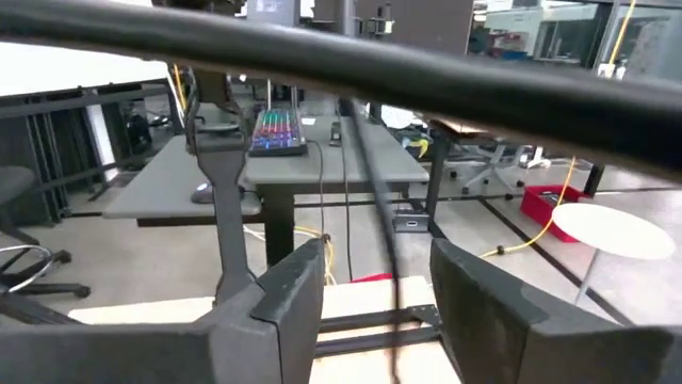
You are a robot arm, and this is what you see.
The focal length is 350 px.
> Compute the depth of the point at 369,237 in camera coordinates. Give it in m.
around 2.490 m
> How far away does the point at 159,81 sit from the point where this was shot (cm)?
around 284.2 cm
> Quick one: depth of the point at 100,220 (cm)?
around 246.3 cm
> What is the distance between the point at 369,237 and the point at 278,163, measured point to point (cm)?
around 167.7 cm
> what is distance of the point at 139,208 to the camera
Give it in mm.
around 812 mm
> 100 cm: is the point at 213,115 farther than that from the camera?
no
